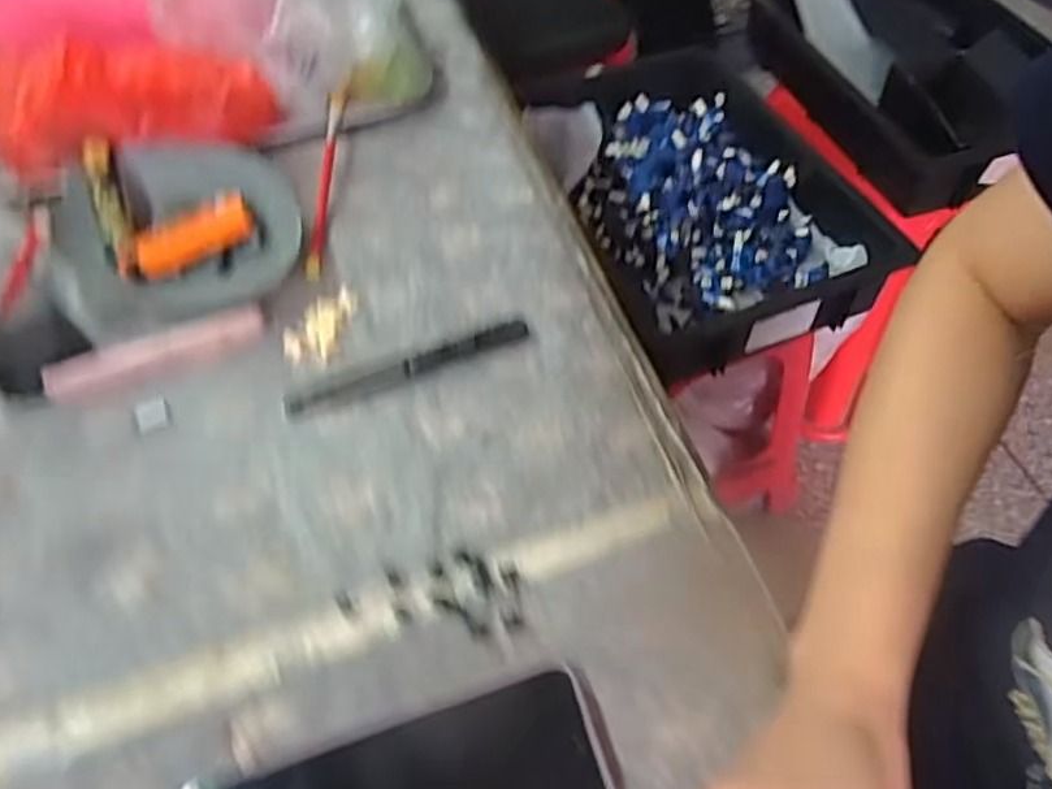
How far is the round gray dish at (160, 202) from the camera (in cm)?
49.5
